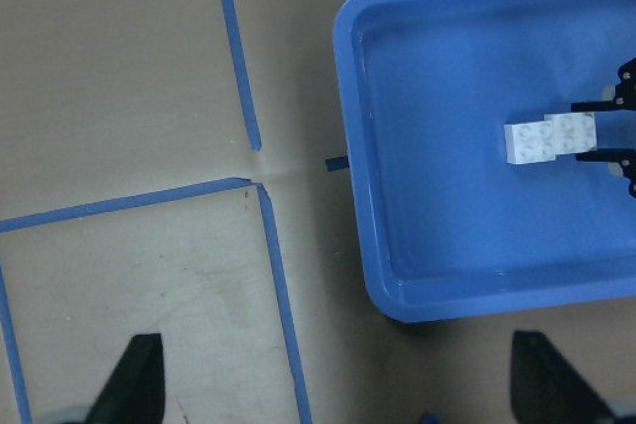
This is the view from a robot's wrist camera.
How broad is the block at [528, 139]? roughly 3.6 centimeters
